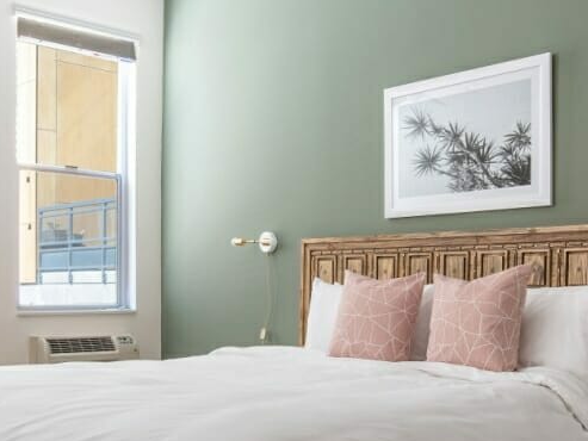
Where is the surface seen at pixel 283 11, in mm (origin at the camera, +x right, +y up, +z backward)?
(-57, 1162, -4983)

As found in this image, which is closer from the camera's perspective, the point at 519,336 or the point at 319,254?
the point at 519,336

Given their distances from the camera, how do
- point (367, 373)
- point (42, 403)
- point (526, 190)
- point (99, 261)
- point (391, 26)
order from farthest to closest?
point (99, 261), point (391, 26), point (526, 190), point (367, 373), point (42, 403)

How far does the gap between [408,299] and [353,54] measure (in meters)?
1.59

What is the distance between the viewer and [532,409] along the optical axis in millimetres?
2562

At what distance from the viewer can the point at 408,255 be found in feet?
13.3

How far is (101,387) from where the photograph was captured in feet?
9.04

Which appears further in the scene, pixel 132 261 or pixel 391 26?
pixel 132 261

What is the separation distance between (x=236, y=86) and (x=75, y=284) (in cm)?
157

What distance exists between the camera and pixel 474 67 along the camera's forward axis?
396 cm

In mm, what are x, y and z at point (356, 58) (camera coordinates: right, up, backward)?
(320, 824, -4543)

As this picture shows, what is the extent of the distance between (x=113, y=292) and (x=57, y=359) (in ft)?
2.46

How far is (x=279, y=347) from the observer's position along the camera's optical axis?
3.92m

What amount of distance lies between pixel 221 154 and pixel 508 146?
6.77 ft

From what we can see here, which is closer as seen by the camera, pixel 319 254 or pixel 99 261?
pixel 319 254

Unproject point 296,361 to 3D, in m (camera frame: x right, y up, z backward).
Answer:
(0.01, -0.56, -3.42)

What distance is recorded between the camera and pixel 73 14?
5376 millimetres

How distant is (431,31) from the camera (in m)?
4.17

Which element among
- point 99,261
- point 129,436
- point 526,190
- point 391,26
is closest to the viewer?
point 129,436

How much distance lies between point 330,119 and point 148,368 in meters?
1.91

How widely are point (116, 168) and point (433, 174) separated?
2386mm

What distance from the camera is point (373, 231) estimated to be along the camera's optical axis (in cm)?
438

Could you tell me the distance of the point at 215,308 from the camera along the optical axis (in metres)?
5.29
